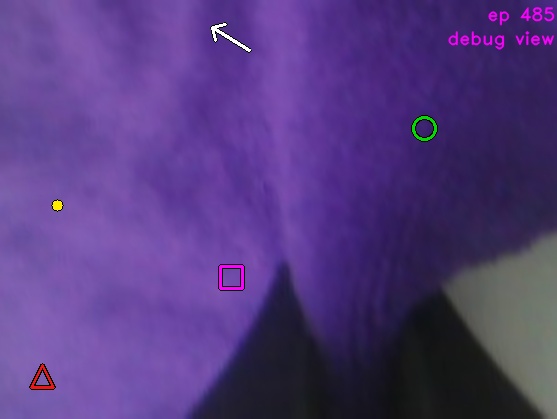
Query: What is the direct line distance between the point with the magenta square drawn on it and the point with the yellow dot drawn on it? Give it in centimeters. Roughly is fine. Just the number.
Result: 4
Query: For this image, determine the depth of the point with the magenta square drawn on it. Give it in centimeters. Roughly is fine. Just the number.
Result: 16
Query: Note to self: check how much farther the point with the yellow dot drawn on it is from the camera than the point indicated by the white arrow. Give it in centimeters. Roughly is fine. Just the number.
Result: 3
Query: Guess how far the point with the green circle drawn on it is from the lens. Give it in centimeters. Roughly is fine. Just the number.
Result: 11
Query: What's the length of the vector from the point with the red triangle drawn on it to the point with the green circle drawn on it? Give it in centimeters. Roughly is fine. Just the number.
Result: 11
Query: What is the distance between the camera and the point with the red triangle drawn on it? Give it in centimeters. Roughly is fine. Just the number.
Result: 19
